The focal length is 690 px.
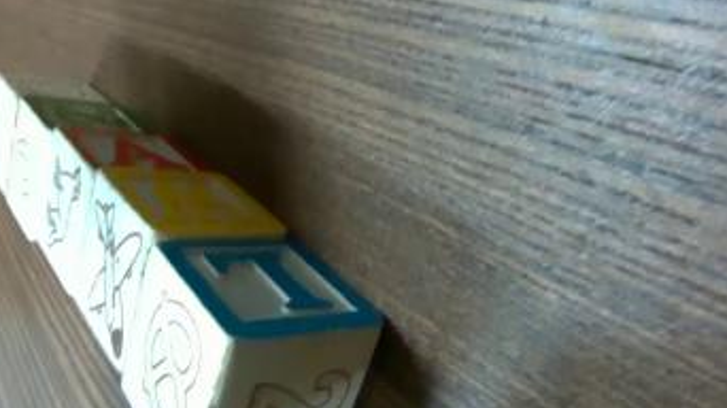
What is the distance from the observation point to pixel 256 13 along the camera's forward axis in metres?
0.146

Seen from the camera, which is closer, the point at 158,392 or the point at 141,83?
the point at 158,392

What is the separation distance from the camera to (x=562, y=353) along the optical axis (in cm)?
9.2

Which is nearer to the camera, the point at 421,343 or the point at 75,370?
the point at 421,343

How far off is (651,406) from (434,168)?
4.5 centimetres

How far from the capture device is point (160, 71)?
7.06 inches

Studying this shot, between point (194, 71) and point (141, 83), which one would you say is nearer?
point (194, 71)

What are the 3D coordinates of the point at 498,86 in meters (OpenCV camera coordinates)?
(0.019, -0.017, 0.100)

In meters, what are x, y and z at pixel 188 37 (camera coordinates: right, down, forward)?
(-0.044, -0.042, 0.169)

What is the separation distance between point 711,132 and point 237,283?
0.225ft

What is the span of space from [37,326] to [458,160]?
0.691 feet

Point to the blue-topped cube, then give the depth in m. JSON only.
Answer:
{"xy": [262, 294], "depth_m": 0.109}

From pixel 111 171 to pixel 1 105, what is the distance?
0.257 ft

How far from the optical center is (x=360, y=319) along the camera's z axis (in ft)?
0.365

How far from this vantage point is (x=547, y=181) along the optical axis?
94mm

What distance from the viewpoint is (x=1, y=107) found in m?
0.187

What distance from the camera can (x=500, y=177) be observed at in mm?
99

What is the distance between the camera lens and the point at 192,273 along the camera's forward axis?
0.107 metres
